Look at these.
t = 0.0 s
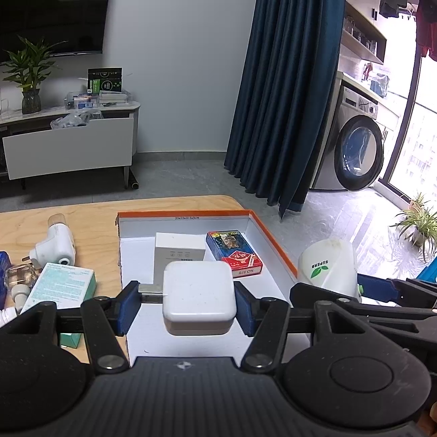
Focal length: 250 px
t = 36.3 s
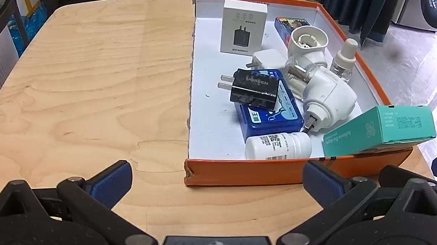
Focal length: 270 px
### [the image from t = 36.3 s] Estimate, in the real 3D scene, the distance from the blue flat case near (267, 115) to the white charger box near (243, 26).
12.7cm

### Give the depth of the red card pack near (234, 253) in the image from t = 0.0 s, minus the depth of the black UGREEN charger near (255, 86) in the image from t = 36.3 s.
9.8cm

